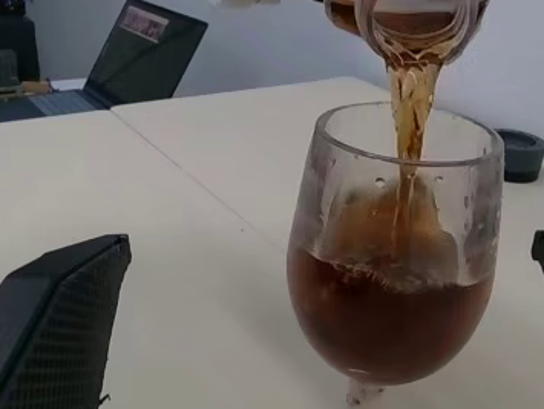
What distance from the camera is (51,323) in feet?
0.23

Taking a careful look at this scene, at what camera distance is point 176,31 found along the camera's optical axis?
113.5 centimetres

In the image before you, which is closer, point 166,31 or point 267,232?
point 267,232

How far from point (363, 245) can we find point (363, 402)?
75 mm

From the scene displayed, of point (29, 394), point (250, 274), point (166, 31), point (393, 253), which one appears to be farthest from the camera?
point (166, 31)

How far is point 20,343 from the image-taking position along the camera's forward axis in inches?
2.56

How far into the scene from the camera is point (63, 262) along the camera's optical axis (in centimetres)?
8.2

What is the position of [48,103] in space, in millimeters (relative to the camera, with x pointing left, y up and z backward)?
(419, 189, -1136)

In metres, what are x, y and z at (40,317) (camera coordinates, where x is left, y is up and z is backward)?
(0.026, -0.013, -0.069)

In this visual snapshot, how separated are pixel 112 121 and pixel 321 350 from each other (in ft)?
1.83

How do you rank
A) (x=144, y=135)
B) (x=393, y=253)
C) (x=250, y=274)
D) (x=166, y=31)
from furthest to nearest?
(x=166, y=31) → (x=144, y=135) → (x=250, y=274) → (x=393, y=253)

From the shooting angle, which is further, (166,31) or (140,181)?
(166,31)

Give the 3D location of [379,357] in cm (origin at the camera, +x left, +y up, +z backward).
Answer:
(-3.4, -4.9, -19.4)

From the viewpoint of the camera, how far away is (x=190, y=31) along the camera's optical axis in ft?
3.65

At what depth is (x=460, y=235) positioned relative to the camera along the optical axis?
0.18 metres

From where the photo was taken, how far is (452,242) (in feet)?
0.59

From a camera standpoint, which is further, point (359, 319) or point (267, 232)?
point (267, 232)

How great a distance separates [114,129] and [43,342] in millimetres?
643

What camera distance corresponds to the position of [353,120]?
206mm

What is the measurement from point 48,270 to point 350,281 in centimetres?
12.0

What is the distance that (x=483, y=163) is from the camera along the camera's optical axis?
177mm

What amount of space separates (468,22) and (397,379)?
11.8cm

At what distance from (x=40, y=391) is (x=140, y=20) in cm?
124.7
